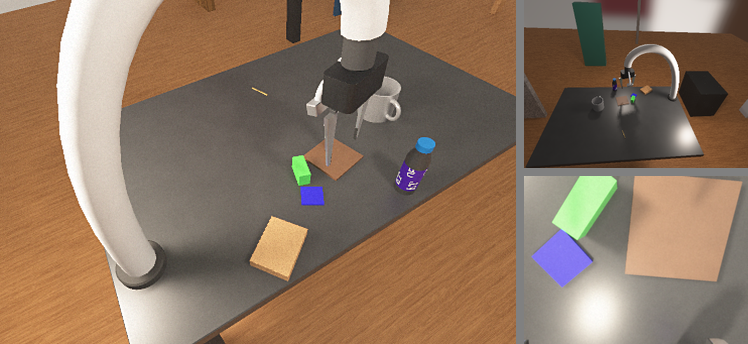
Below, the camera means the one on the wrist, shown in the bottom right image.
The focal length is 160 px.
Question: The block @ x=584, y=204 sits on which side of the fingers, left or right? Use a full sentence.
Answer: Relative to the gripper, the block @ x=584, y=204 is on the left.

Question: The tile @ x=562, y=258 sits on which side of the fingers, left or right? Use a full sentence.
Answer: Relative to the gripper, the tile @ x=562, y=258 is on the left.

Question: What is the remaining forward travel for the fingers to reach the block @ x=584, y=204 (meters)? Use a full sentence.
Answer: The block @ x=584, y=204 lies ahead of the gripper tips, along the gripper axis, by 0.068m.

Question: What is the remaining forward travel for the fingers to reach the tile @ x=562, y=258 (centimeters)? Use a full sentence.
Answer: The remaining forward travel before the fingers are even with the tile @ x=562, y=258 is 9.9cm.

